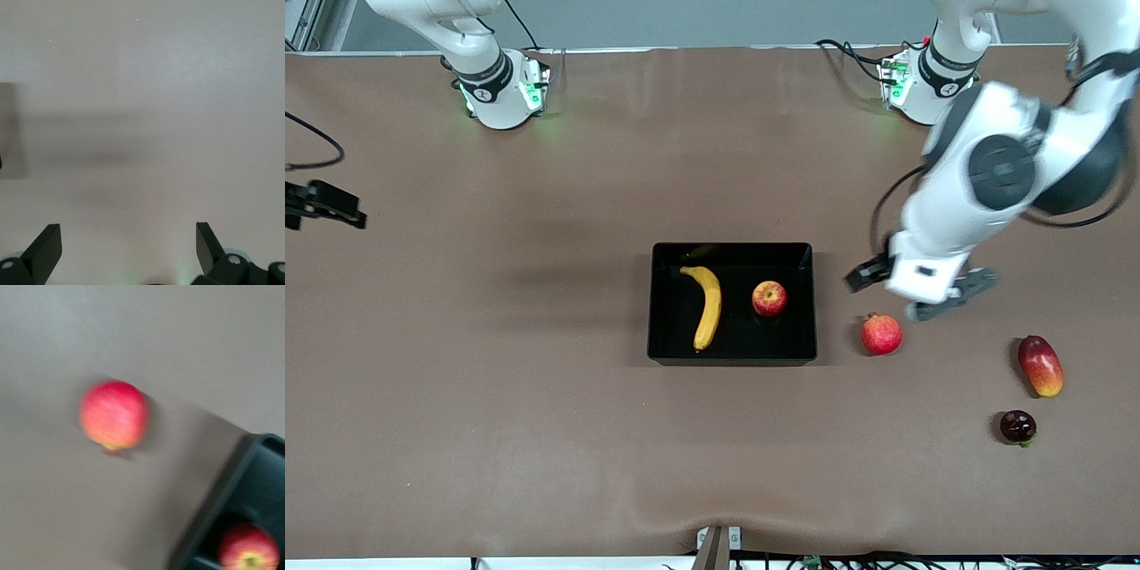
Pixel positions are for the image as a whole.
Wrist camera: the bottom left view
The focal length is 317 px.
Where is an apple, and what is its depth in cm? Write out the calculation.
Location: (248, 552)
Endpoints: (218, 551), (279, 553)
Span in the image = sqrt((279 - 218)**2 + (553 - 551)**2) = 61 px
Actual span ~ 7.3 cm
Distance from the camera = focal length * actual span / span in the image = 317 * 7.3 / 61 = 37.9 cm
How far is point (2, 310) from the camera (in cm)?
38.0
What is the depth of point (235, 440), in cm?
40.7
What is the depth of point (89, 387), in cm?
39.8
